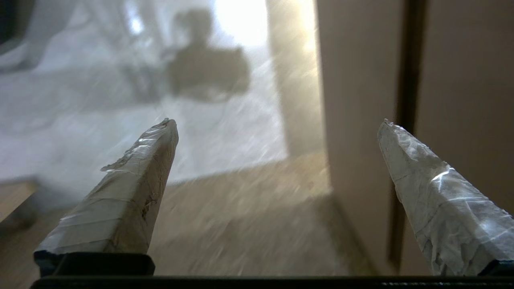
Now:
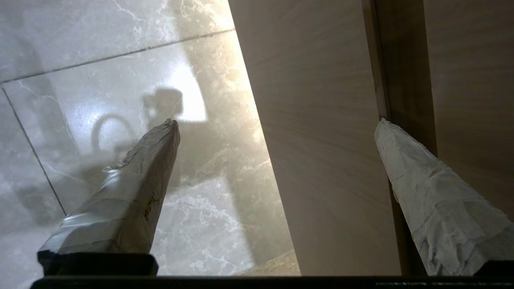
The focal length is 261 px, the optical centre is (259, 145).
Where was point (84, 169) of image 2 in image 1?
[169, 58]
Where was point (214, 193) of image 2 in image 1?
[266, 92]
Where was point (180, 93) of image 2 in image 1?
out of view
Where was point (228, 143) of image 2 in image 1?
[283, 51]
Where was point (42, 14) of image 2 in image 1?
out of view
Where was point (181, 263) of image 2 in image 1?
[233, 144]
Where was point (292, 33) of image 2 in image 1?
out of view
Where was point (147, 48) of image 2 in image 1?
out of view
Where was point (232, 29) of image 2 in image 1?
out of view
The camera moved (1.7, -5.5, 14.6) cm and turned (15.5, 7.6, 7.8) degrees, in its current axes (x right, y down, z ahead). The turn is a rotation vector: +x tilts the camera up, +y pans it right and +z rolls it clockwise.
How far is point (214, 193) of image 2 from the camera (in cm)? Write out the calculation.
In image 1: (266, 92)
Lens distortion: small
With the camera's turn undone = (266, 92) rotated by (-15.5, -7.6, -7.8) degrees = (229, 165)
Shift in y = 165 - 193 = -28 px
Pixels from centre = 165 - 145 = 20 px
Depth = (focal length * move down - pixels from centre * move ahead) / shift = (261 * (-5.5) - 20 * 14.6) / (-28) = (-1435.5 - 292) / (-28) = -1727.5 / (-28) = 61.7 cm
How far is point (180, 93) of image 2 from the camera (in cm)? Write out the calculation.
In image 1: out of view, so can't triangulate
Estimated depth ≈ 56.1 cm
